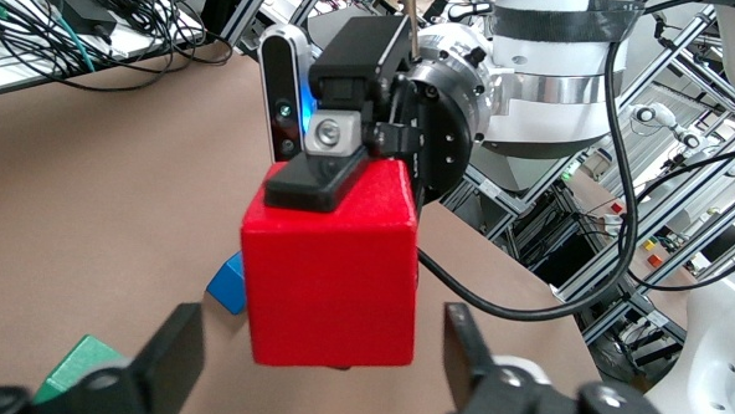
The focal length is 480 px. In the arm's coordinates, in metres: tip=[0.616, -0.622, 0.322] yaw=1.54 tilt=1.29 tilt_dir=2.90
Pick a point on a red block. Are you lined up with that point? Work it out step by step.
Red block: pixel (329, 277)
Going straight down, the gripper lands at: (323, 319)
Offset right in the picture ≈ -0.010 m
Offset up in the picture ≈ -0.003 m
Picture right, in the arm's axes = (cos(yaw), sin(yaw)) = (cos(1.54), sin(1.54)) = (0.031, 1.000)
Picture up, in the arm's axes = (-sin(yaw), cos(yaw)) = (-1.000, 0.031)
Move = offset right * picture right + offset up * picture up = -0.010 * (0.031, 1.000) + (-0.003) * (-1.000, 0.031) = (0.003, -0.010) m
Target = tip + move = (0.616, -0.622) + (0.003, -0.010) = (0.619, -0.632) m
Distance to move = sqrt(0.003^2 + (-0.010)^2) = 0.010 m
Lined up (within 0.02 m)? 0.010 < 0.02, so yes
